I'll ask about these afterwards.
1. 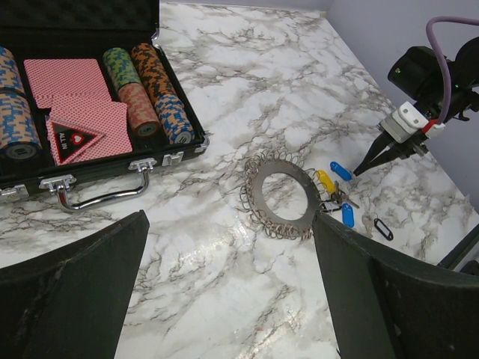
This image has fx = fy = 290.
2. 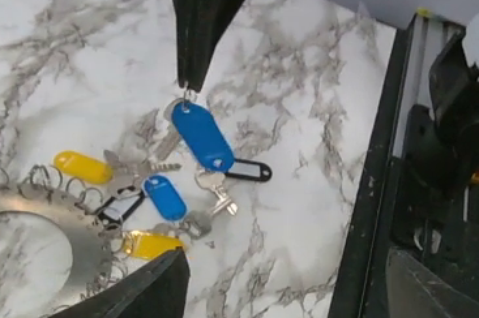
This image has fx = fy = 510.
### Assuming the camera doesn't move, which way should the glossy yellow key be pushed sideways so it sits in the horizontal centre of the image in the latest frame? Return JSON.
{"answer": "right"}

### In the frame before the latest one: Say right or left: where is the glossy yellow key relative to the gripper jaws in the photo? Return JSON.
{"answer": "right"}

